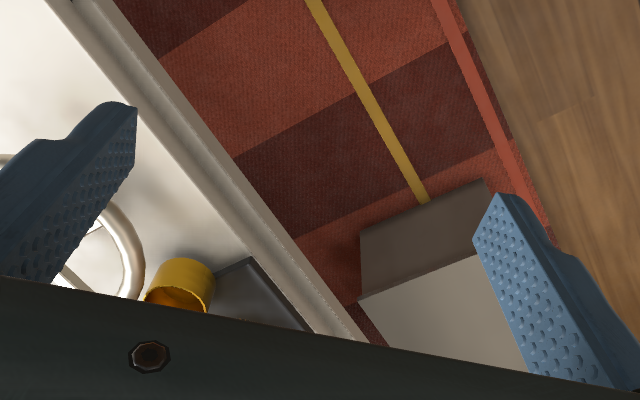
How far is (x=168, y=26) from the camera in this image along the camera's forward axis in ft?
3.412

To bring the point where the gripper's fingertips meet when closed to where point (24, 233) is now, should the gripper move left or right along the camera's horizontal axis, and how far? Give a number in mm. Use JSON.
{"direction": "left", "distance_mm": 52}

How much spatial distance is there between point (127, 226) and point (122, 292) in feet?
0.190

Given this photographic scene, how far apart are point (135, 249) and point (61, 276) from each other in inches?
2.59

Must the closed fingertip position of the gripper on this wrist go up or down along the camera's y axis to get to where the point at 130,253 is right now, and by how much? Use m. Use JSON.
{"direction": "down", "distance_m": 0.044}

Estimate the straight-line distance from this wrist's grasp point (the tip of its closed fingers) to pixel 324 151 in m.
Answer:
1.031

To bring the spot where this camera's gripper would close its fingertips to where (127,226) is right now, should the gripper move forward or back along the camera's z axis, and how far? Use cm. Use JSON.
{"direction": "forward", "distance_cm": 18.0}

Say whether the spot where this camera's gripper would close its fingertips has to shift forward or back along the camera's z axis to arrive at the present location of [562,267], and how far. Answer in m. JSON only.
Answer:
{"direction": "back", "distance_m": 0.030}

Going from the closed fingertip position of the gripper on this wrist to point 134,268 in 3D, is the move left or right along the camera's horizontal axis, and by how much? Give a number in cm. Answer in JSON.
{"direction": "left", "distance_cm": 13.0}

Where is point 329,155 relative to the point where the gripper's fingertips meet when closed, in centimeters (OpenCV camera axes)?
(2.4, -10.1, 103.0)

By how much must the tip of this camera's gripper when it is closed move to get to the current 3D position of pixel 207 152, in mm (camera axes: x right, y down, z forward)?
(-91, -32, 247)

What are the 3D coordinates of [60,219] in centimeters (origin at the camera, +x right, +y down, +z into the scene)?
(-5.3, 0.4, 10.0)

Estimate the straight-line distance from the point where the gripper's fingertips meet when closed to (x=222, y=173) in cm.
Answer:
27.0

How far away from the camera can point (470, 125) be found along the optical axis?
1126mm

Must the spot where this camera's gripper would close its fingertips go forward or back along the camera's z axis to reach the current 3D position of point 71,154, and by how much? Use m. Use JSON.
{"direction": "back", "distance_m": 0.043}

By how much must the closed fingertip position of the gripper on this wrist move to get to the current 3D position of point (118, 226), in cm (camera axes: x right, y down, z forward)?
(-13.4, 2.5, 17.5)

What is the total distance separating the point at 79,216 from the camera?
11.2 cm

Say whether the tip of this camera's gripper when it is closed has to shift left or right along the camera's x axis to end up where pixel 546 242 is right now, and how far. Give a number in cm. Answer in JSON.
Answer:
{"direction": "right", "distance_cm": 6.2}

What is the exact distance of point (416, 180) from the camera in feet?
3.948
